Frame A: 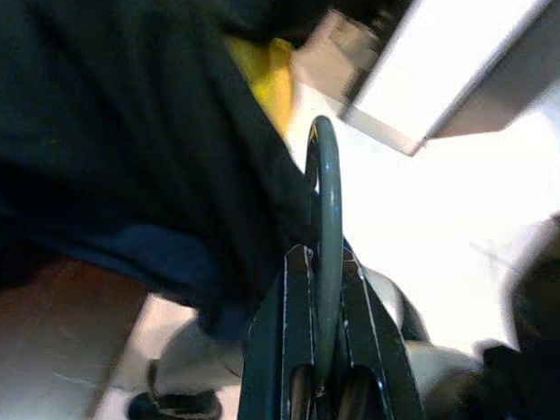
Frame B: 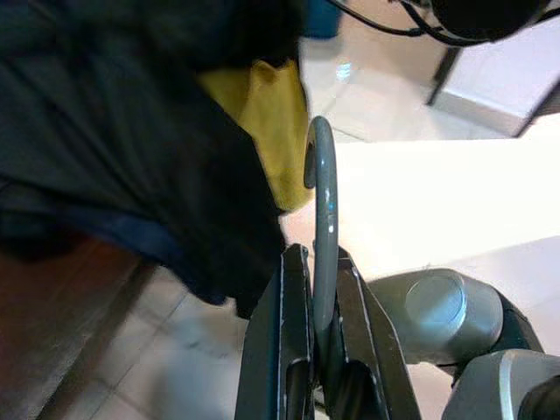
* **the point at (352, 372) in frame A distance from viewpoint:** 66 millimeters
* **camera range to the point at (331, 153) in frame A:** 78 millimeters
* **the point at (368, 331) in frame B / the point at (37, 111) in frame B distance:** 224 millimeters
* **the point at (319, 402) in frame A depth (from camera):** 72 millimeters
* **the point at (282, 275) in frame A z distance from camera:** 84 millimeters
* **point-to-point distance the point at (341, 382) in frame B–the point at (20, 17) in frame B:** 259 millimeters
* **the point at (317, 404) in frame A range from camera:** 70 millimeters
